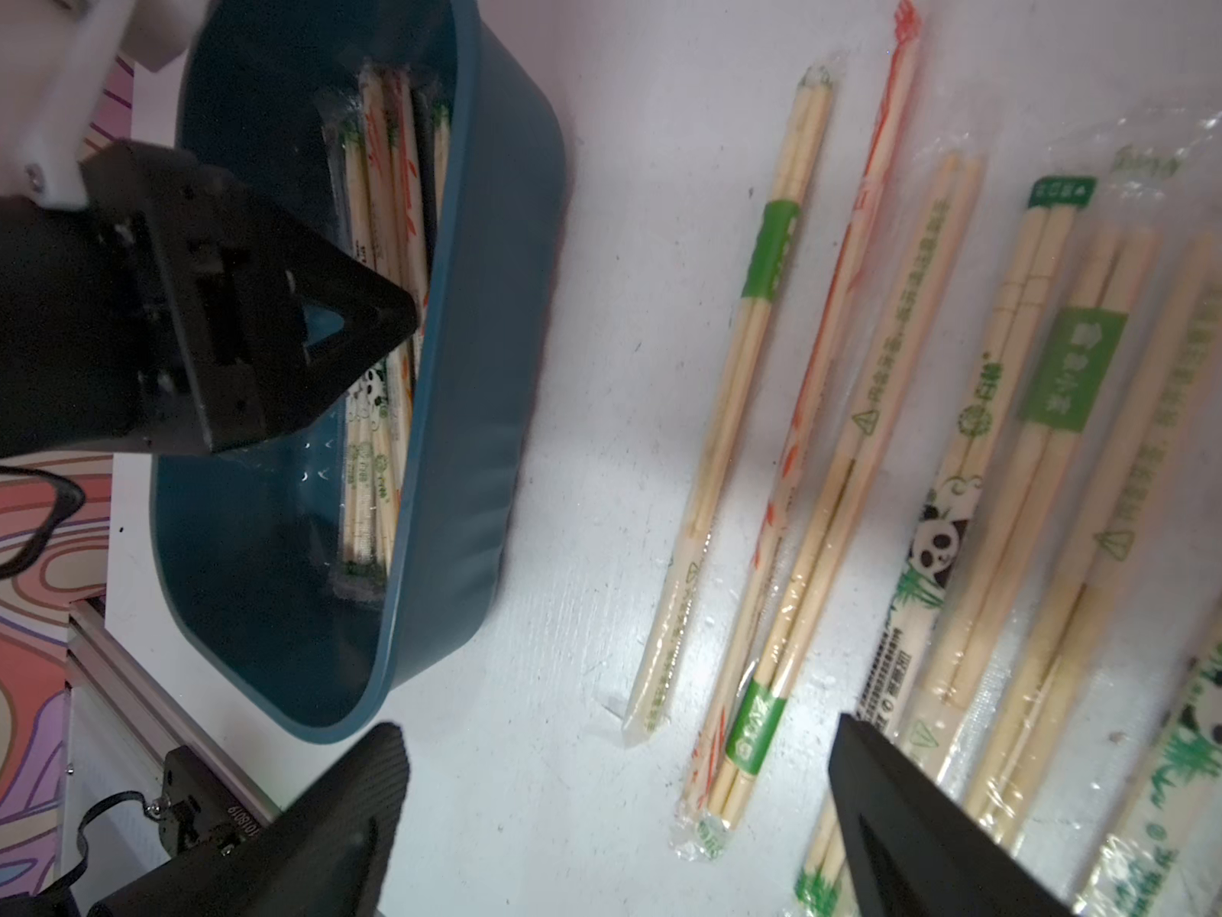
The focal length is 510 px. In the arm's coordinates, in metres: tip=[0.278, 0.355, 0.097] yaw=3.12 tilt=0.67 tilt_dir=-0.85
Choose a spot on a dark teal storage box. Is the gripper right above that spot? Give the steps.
Dark teal storage box: at (316, 654)
Going straight down, the gripper lands at: (740, 638)
Offset right in the picture ≈ -0.173 m
Offset up in the picture ≈ -0.025 m
Picture right, in the arm's axes = (cos(yaw), sin(yaw)) = (cos(3.12), sin(3.12)) = (-1.000, 0.022)
Picture up, in the arm's axes = (-sin(yaw), cos(yaw)) = (-0.022, -1.000)
Move = offset right * picture right + offset up * picture up = -0.173 * (-1.000, 0.022) + (-0.025) * (-0.022, -1.000) = (0.174, 0.021) m
New position = tip + move = (0.278, 0.355) + (0.174, 0.021) = (0.452, 0.376) m
Length of the move = sqrt(0.174^2 + 0.021^2) = 0.175 m
Lined up (within 0.02 m)? 0.175 >= 0.02, so no
